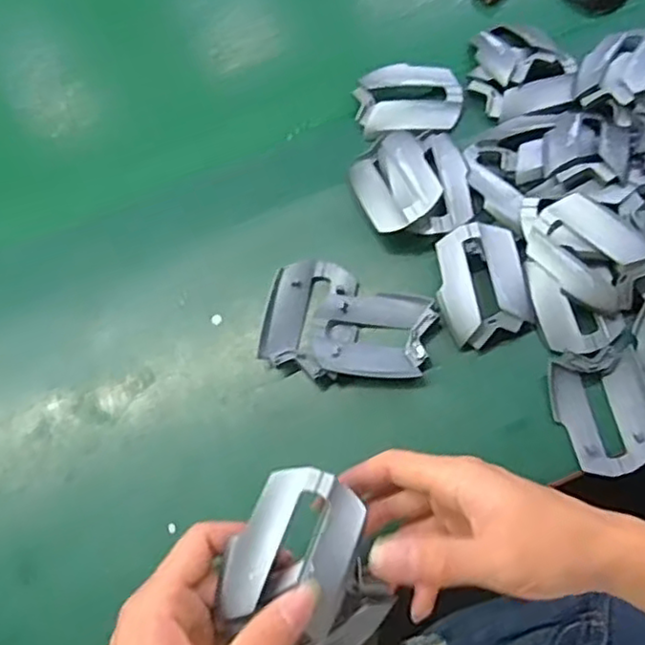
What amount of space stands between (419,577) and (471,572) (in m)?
0.024

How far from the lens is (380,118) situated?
0.480 metres

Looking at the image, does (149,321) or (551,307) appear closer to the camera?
(551,307)

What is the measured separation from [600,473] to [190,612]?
244 mm

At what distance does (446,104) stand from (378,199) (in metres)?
0.100

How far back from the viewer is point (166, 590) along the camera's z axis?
31.5 cm

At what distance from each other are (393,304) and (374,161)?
102 millimetres

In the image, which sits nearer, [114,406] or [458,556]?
[458,556]

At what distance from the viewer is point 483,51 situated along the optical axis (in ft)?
1.567

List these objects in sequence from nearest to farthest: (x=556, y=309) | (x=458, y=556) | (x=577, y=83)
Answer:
(x=458, y=556) < (x=556, y=309) < (x=577, y=83)

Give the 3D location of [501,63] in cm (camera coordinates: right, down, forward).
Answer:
(13.3, -19.0, 46.4)

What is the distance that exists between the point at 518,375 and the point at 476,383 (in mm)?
28

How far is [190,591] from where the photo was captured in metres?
0.324

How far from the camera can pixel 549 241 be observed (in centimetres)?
41.4

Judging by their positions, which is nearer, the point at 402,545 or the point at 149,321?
the point at 402,545

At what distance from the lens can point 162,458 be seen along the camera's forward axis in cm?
44.9

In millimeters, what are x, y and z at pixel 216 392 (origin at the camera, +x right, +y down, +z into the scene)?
(-65, 46, 458)

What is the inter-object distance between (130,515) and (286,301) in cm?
16.5

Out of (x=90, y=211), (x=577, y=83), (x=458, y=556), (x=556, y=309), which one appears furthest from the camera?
(x=90, y=211)

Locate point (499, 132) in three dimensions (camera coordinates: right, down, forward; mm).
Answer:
(129, -137, 456)

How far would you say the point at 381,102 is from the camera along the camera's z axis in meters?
0.482

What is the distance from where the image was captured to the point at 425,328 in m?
0.431

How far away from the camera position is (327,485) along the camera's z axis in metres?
0.342
